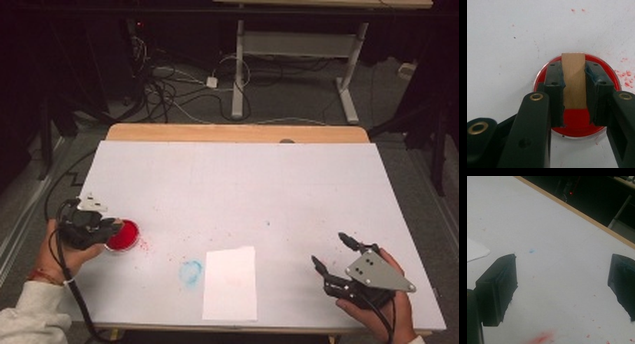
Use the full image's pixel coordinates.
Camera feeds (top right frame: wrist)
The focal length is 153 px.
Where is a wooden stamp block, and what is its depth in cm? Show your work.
Pixel: (573, 80)
Endpoints: (573, 53), (574, 109)
Size in the image = √((574 - 573)² + (109 - 53)²) = 56 px
Physical size ≈ 3.8 cm
Depth = focal length · physical size / size in the image = 153 · 3.8 / 56 = 10.4 cm
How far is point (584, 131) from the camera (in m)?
0.13
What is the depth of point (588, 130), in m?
0.12
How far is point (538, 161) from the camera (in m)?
0.05
